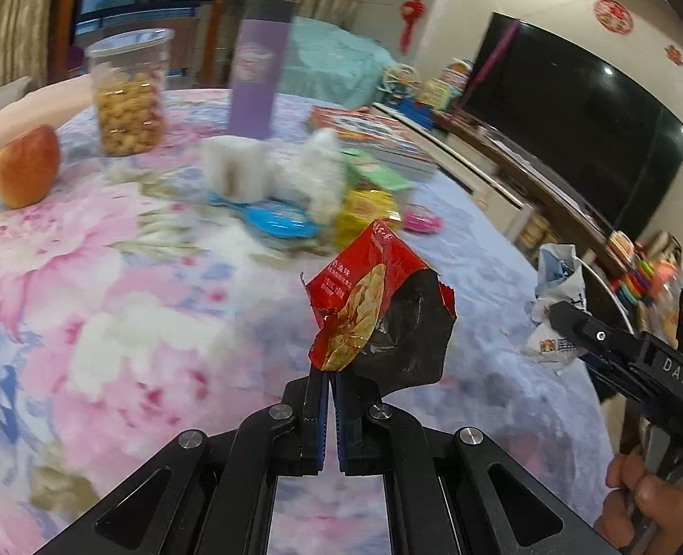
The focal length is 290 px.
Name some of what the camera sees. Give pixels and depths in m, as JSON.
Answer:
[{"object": "purple tumbler", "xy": [256, 78], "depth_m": 0.271}, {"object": "popcorn jar", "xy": [130, 97], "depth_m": 0.207}, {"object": "red snack wrapper", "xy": [375, 311], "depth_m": 0.101}, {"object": "floral tablecloth", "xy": [104, 301], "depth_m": 0.135}, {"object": "yellow packet", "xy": [365, 211], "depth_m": 0.201}, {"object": "blue wrapper", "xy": [280, 218], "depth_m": 0.204}]

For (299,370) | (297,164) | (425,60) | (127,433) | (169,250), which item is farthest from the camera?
(425,60)

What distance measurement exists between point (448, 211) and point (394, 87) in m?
1.68

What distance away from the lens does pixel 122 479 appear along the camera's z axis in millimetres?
80

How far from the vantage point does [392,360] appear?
0.330 feet

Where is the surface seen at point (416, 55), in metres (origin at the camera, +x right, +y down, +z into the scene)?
(0.531, -1.504, 1.525)

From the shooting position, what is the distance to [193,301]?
0.514 feet

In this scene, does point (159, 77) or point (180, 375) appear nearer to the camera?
point (180, 375)

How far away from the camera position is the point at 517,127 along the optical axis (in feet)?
3.71

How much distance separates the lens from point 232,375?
137mm

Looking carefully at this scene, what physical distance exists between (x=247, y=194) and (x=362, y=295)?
0.14 metres

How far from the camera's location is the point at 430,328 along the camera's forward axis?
0.10 meters

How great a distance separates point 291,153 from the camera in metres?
0.33

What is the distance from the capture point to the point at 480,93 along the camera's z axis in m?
1.20

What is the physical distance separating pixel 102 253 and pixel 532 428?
333mm

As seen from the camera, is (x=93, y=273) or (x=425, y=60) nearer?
(x=93, y=273)

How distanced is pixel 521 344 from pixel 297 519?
21.5cm

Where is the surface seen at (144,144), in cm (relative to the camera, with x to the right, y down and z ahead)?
(-22.9, -15.8, 26.0)
